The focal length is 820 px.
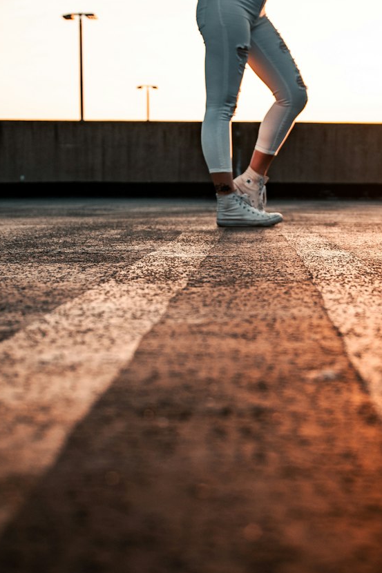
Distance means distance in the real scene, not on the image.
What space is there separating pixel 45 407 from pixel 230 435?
320 mm

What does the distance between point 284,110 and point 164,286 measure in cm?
339

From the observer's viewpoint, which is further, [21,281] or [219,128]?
[219,128]

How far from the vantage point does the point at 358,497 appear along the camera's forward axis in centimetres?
105

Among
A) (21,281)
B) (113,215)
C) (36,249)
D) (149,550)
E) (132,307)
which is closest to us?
(149,550)

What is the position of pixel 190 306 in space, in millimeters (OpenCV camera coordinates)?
(-2, 54, 2339)

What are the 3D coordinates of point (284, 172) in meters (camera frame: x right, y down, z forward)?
(1.90, -2.31, 16.61)

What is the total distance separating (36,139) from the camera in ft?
54.1

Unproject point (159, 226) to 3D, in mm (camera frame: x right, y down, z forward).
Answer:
(-218, -412, 5650)

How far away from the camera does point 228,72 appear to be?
17.5 ft

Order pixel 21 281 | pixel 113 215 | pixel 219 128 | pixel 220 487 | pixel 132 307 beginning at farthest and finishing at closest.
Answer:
pixel 113 215
pixel 219 128
pixel 21 281
pixel 132 307
pixel 220 487

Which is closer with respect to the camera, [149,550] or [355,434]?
[149,550]

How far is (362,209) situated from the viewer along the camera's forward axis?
31.2 ft

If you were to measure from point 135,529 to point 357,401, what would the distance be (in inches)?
23.5

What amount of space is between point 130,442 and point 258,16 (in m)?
4.76

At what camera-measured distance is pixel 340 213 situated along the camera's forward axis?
8.29 m

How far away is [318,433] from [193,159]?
15.5 metres

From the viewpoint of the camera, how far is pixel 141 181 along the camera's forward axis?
16.6 metres

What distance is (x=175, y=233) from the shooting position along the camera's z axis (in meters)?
4.97

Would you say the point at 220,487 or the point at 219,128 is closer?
the point at 220,487

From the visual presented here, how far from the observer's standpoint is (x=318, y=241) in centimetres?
451

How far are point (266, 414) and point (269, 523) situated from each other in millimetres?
398

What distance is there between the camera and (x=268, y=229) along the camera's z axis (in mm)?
5347
